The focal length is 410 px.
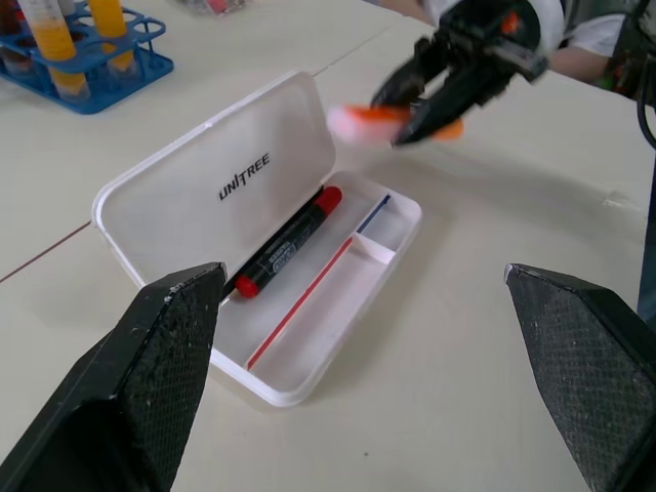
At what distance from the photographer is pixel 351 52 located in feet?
1.798

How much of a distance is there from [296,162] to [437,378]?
0.616 feet

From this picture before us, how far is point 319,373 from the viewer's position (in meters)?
0.246

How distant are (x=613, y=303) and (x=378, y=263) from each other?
240 mm

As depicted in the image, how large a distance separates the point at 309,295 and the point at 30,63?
1.220 feet

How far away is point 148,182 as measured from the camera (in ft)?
0.726

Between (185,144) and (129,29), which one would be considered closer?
(185,144)

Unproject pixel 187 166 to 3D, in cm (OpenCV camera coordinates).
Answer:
(-8.3, -4.8, 24.0)

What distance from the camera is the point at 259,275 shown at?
27.2 cm

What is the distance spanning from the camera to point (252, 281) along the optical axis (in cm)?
26.8

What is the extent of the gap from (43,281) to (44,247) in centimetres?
3.1

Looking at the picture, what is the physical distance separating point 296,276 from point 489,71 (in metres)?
0.185

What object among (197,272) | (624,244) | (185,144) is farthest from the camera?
(624,244)

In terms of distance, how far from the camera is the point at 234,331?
0.258 m

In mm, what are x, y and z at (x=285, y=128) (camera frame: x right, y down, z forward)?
(-31, -89, 302)

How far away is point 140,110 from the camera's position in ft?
1.357

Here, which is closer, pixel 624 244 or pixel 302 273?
pixel 302 273

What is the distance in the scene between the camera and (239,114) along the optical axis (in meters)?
0.266

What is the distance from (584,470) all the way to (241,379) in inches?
7.61

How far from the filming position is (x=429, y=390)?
0.842 ft

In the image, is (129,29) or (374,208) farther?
(129,29)

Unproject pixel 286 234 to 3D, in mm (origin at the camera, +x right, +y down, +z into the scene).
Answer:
(-30, -10, 297)

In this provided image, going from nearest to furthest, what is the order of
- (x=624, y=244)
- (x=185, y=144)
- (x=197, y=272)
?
1. (x=197, y=272)
2. (x=185, y=144)
3. (x=624, y=244)
